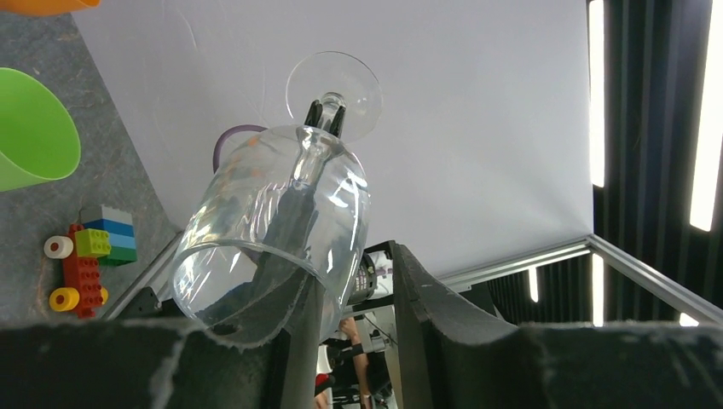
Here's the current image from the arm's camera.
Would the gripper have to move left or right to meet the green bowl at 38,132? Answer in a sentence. To bring the tool in line with the green bowl at 38,132, nudge it left.
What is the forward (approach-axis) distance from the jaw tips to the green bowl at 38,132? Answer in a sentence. Looking down the gripper's axis, the fingertips are behind the green bowl at 38,132 by 158 mm.
